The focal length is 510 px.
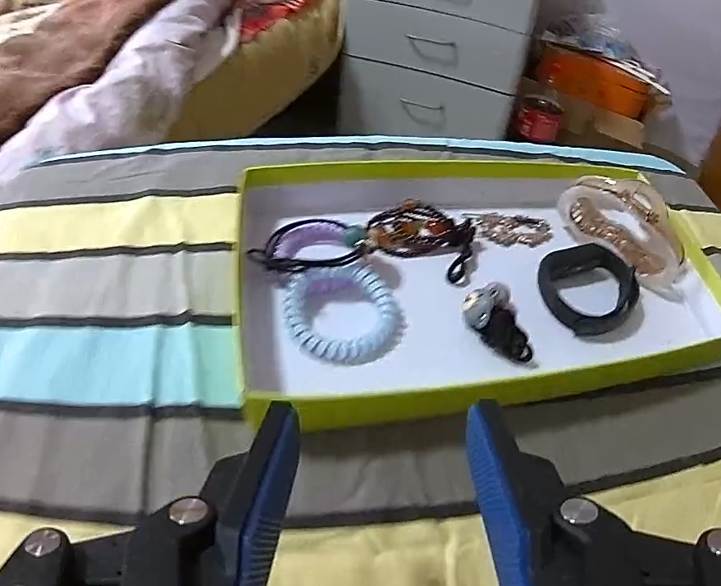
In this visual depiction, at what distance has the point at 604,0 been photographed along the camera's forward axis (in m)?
1.070

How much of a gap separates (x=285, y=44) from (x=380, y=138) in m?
0.604

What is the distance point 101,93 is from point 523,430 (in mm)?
548

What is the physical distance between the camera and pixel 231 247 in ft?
0.913

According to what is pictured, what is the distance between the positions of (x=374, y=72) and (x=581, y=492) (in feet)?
3.250

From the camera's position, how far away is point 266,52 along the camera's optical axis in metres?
0.803

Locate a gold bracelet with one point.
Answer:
[618,234]

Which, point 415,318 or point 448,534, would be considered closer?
point 448,534

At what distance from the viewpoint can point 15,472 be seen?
178mm

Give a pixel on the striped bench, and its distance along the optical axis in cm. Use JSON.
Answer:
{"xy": [77, 311], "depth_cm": 24.0}

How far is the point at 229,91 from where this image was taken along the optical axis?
2.460 ft

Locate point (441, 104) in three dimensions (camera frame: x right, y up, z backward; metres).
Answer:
(0.171, 0.402, -1.016)

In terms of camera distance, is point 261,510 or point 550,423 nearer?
point 261,510

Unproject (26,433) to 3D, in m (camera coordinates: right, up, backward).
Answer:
(-0.156, -0.066, -0.191)

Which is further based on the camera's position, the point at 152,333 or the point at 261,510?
the point at 152,333

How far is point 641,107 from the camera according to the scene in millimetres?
1043

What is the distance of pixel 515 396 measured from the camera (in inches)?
8.47

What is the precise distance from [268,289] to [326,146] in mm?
140

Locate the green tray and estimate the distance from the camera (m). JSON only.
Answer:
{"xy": [443, 354], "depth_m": 0.241}

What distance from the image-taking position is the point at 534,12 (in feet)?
2.638
